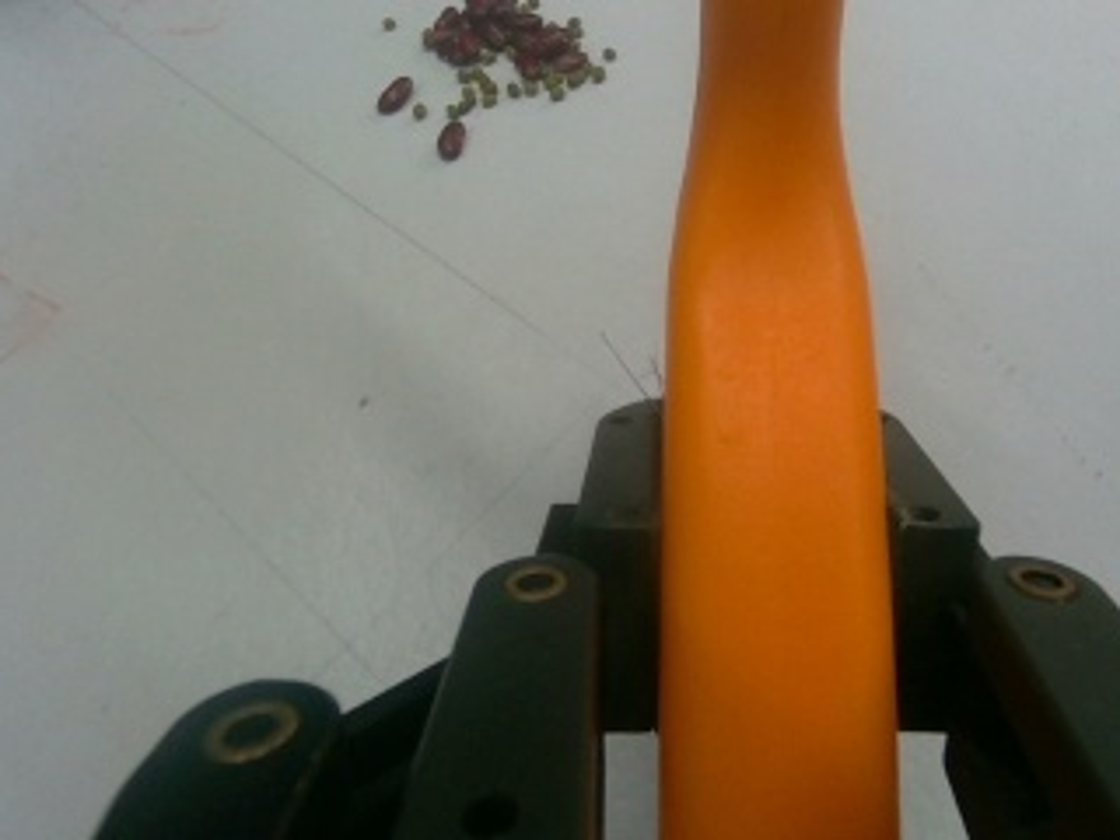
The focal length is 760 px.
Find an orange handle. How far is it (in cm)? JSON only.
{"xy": [775, 600], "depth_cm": 7.4}
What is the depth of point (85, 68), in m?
0.29
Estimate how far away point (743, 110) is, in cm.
9.1
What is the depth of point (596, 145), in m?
0.26
